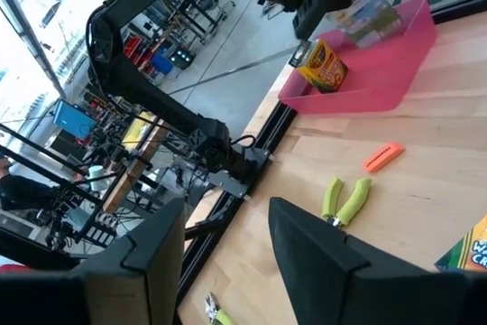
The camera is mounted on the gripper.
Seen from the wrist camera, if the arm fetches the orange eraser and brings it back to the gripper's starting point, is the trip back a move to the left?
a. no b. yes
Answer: b
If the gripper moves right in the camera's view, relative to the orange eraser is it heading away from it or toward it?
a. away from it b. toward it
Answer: b
